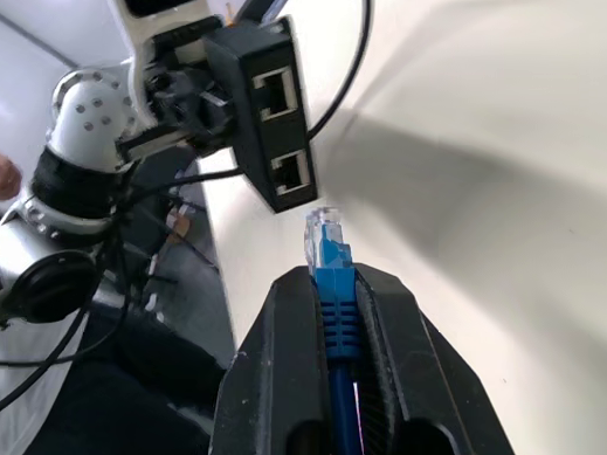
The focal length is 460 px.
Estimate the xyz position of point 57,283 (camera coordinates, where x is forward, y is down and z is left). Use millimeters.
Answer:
(303, 38, 168)

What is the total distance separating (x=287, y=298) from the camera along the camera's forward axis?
7.6 cm

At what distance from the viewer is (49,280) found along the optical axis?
0.297m

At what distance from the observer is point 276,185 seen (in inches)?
6.60

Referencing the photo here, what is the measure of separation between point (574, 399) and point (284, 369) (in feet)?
0.423

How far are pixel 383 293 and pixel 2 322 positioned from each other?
0.336m

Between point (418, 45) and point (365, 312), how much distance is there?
30.3cm

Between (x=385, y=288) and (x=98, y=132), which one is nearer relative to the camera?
(x=385, y=288)

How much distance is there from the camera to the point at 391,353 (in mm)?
65

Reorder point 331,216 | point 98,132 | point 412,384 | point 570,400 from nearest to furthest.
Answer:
1. point 412,384
2. point 331,216
3. point 570,400
4. point 98,132

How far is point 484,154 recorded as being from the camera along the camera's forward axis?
0.232 metres

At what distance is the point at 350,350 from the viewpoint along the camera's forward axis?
0.253 ft

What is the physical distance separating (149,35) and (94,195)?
0.140 meters

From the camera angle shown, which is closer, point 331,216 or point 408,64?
point 331,216

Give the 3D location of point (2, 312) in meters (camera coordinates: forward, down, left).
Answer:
(0.303, 0.059, 0.208)

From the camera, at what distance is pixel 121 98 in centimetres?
28.7

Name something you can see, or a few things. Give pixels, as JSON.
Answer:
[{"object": "blue Ethernet cable", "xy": [333, 296]}]

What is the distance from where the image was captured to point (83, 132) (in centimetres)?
28.1
